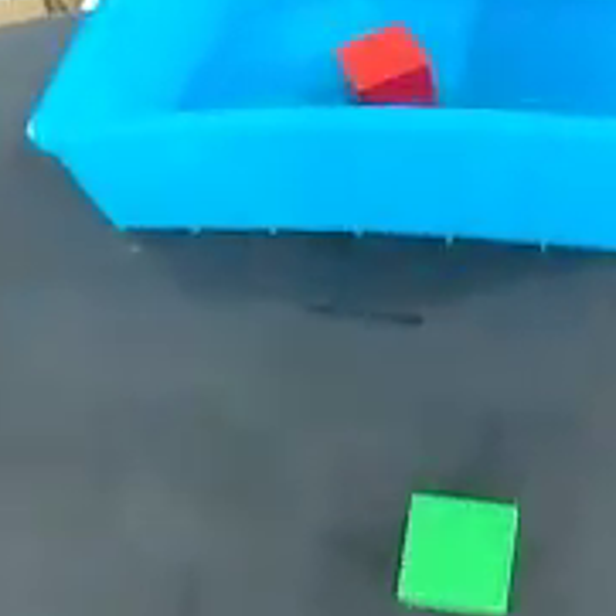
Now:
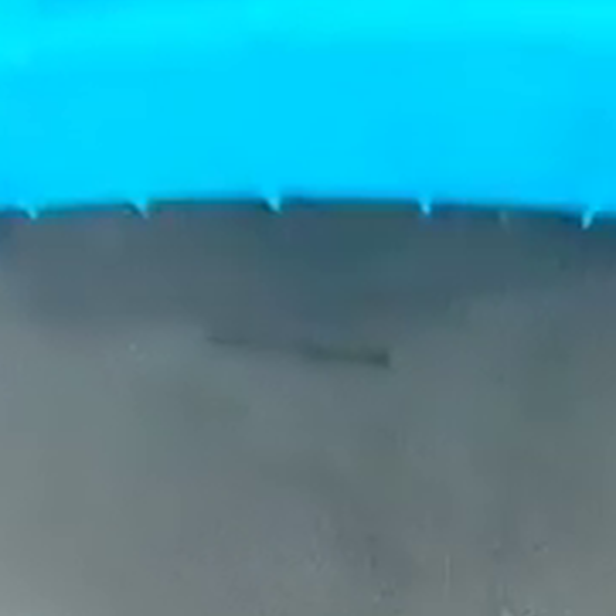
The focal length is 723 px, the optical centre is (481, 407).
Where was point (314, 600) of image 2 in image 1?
[370, 464]
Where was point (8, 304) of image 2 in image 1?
[174, 288]
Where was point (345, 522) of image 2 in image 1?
[393, 417]
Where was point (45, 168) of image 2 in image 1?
[220, 199]
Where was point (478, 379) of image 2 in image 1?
[477, 339]
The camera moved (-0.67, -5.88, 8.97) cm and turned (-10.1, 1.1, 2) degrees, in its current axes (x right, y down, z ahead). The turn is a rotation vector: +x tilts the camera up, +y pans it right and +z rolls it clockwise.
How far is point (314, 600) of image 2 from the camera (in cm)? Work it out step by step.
Same point in image 1: (370, 464)
Lens distortion: too large to triangulate
Depth ≈ 13.6 cm
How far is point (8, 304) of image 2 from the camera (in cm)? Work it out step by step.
Same point in image 1: (174, 288)
Lens distortion: too large to triangulate
Depth ≈ 14.8 cm
